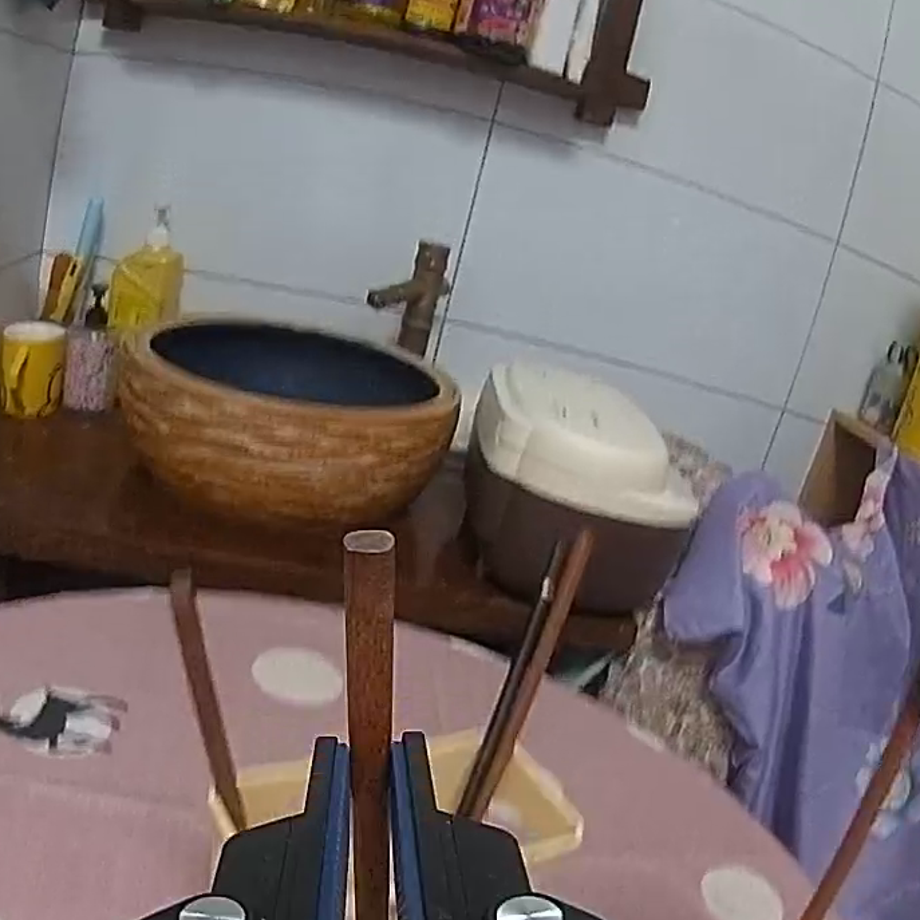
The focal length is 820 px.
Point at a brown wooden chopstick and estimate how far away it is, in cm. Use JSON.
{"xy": [185, 634], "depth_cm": 27.5}
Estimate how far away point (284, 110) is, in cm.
100.1
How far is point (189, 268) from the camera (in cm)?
109.4
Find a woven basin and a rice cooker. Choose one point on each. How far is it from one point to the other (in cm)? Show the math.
Woven basin: pixel (268, 422), depth ≈ 75.5 cm
Rice cooker: pixel (565, 453), depth ≈ 73.4 cm
Offset across the image ≈ 27.5 cm
Depth offset = 75.5 - 73.4 = 2.1 cm
Straight-line distance = sqrt(offset across the image^2 + depth offset^2) = sqrt(27.5^2 + 2.1^2) = 27.6 cm
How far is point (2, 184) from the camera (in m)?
0.85
